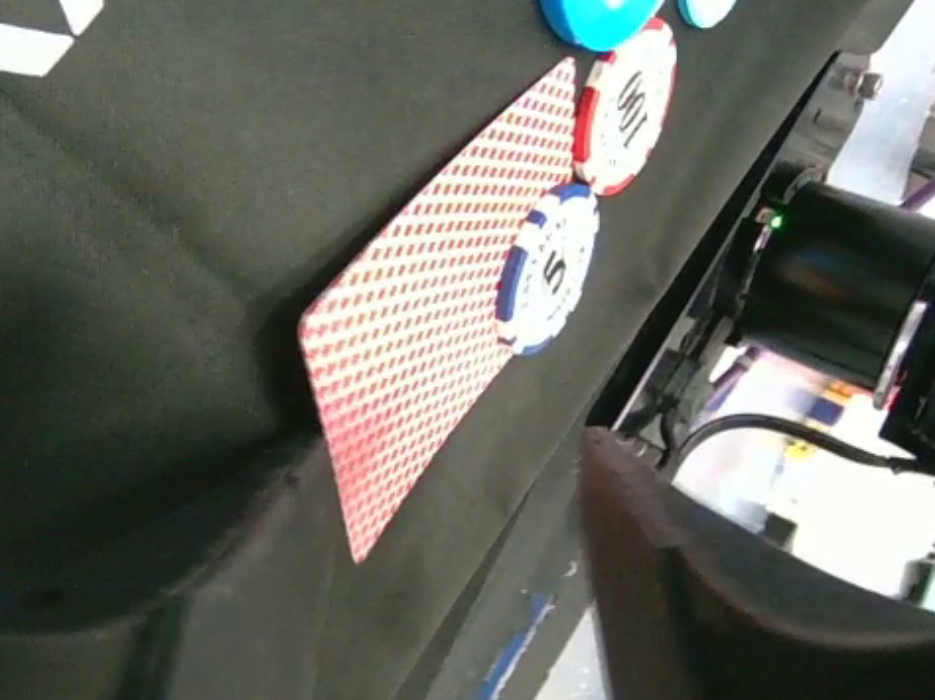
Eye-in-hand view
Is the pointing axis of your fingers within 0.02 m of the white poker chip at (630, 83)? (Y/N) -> N
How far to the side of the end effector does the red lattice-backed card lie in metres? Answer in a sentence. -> The arm's lateral step to align the jaws with the red lattice-backed card is 0.009 m left.
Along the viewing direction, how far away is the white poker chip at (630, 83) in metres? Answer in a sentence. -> The white poker chip at (630, 83) appears at a camera distance of 0.187 m.
